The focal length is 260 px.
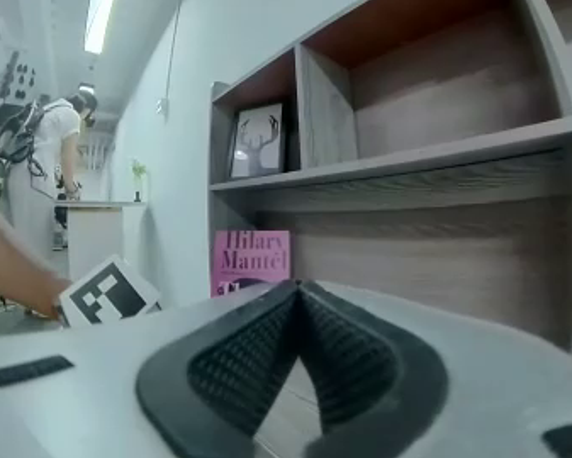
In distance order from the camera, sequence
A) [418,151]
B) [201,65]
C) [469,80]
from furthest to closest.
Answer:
1. [201,65]
2. [469,80]
3. [418,151]

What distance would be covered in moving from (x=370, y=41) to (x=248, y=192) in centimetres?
43.6

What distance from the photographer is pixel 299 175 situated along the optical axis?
347 millimetres

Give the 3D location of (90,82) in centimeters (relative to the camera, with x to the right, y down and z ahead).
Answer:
(-285.6, -189.5, 275.8)

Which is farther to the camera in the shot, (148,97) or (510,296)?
(148,97)

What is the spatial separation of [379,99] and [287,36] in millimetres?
367

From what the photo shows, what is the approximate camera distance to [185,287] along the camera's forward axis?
116.1cm

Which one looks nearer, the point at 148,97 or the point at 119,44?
the point at 148,97

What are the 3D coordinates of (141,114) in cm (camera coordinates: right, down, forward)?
(-126.0, -91.4, 188.6)

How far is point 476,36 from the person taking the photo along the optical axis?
0.23m

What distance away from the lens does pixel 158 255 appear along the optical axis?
1.48m

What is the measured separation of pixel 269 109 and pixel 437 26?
0.39 m

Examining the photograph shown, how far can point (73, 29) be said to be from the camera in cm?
172.1

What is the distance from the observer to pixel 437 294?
1.140 ft

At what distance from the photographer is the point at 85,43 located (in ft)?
5.39

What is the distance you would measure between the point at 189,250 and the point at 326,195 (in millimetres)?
814

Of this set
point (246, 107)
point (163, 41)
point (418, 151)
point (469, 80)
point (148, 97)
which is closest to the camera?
point (418, 151)

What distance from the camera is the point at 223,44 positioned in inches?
31.77

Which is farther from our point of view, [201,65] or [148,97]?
[148,97]

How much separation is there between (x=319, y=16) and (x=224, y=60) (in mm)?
489

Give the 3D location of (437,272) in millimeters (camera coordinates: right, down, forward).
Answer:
(213, 71, 343)

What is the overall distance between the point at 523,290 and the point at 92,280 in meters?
0.46

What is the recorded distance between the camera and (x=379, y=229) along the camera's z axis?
15.96 inches
